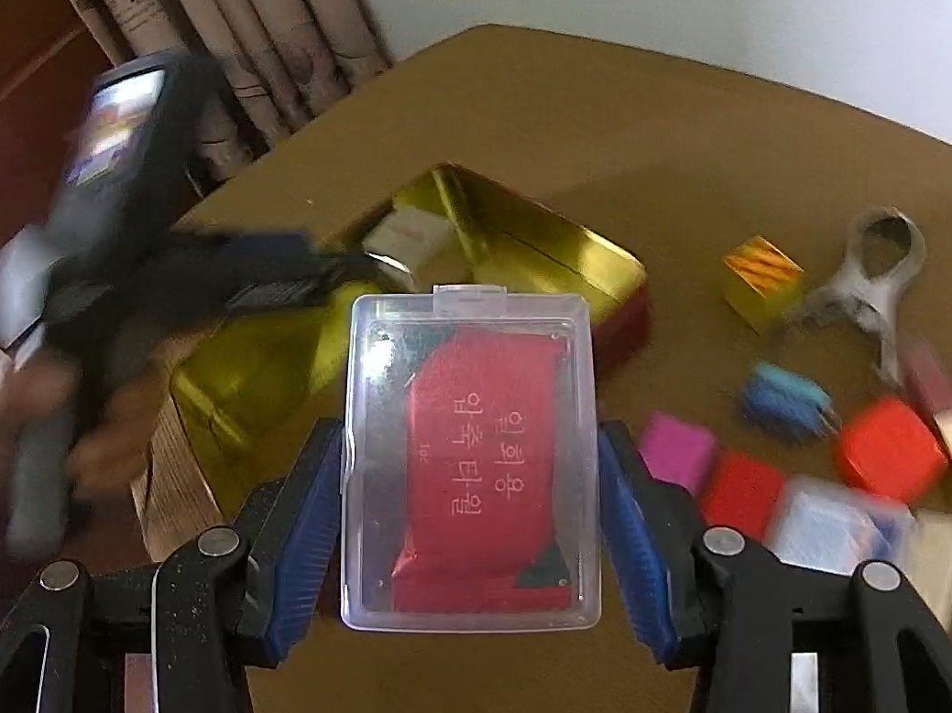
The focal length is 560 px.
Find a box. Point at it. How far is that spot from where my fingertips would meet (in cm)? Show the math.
Where the fingertips would meet: at (480, 441), depth ~ 12.9 cm
Box: at (471, 528), depth ~ 9.8 cm
Forward = object depth - fingertip depth = 9.8 - 12.9 = -3.1 cm
Right of the fingertips ~ -0.2 cm
Down from the fingertips ~ 0.9 cm
Distance = sqrt(forward**2 + right**2 + down**2) = sqrt((-3.1)**2 + (-0.2)**2 + 0.9**2) = 3.2 cm
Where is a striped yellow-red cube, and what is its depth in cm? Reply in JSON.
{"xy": [760, 280], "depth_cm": 26.4}
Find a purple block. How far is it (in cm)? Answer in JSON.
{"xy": [680, 449], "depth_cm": 23.3}
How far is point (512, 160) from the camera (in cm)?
44.2
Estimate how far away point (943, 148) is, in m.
0.309
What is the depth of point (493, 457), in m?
0.104
